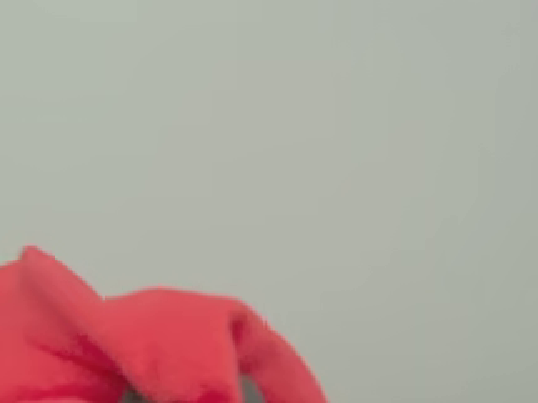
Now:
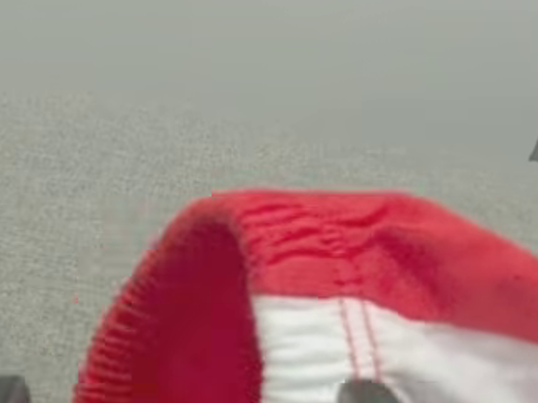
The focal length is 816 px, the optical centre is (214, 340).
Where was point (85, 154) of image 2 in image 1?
out of view
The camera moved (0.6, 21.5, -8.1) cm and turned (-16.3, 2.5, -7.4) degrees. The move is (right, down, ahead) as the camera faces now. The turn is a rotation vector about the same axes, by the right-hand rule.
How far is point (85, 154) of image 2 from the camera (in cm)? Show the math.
Match in image 1: out of view, so can't triangulate
Depth by eye ≈ 33.6 cm
